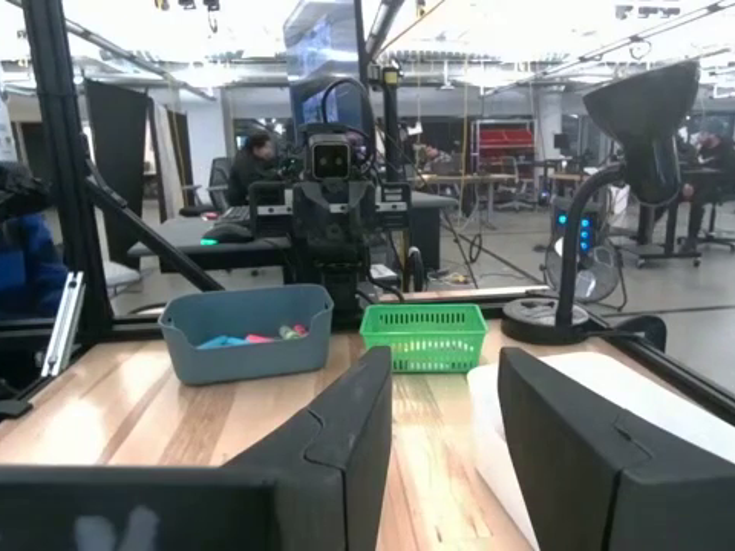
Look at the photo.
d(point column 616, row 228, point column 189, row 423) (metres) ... 4.782
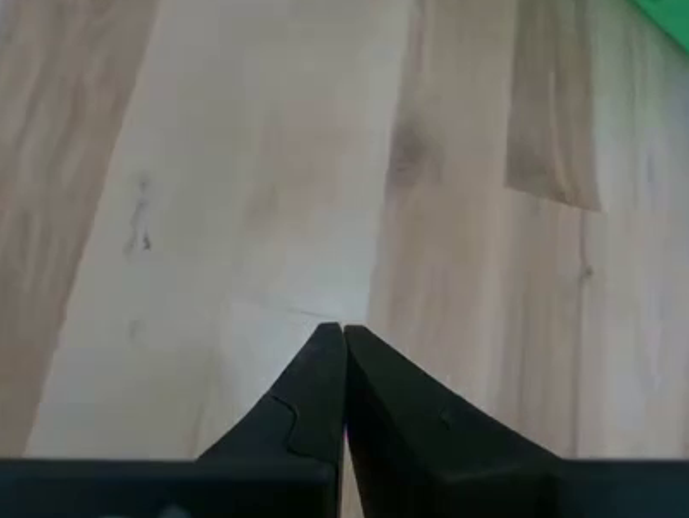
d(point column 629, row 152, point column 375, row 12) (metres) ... 0.111
